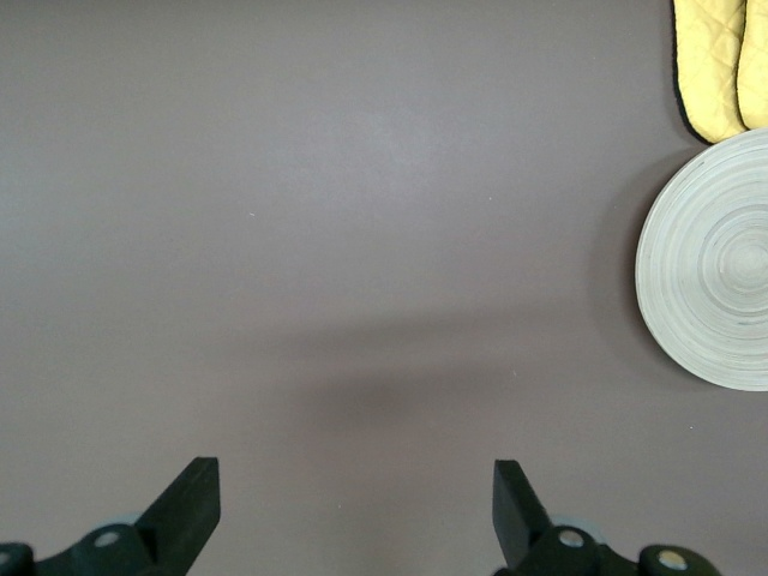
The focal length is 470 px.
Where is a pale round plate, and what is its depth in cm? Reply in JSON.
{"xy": [702, 251], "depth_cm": 53.9}
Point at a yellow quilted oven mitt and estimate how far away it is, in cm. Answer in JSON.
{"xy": [708, 24], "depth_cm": 51.0}
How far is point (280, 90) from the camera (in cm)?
52.3
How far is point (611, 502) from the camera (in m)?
0.60
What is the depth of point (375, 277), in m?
0.56
